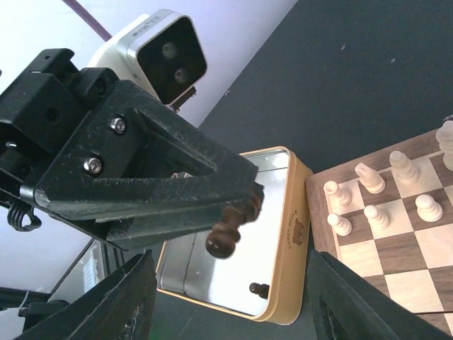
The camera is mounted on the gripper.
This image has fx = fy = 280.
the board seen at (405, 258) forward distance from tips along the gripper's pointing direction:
9.5 cm
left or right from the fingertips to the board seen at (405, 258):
Right
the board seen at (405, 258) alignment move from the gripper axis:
Right: 13.9 cm; down: 8.5 cm
